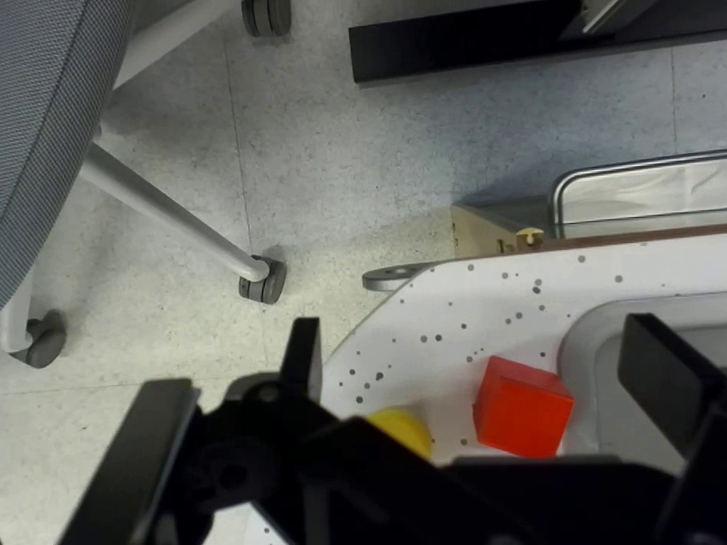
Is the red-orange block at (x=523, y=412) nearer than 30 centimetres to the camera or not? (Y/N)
Y
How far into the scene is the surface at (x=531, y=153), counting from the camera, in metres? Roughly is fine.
It's roughly 0.77 metres from the lens.
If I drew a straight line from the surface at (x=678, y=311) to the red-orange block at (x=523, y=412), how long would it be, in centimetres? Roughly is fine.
Approximately 9 centimetres.
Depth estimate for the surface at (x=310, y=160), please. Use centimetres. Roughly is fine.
Looks like 82 centimetres.
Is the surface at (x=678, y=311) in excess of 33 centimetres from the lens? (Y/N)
N
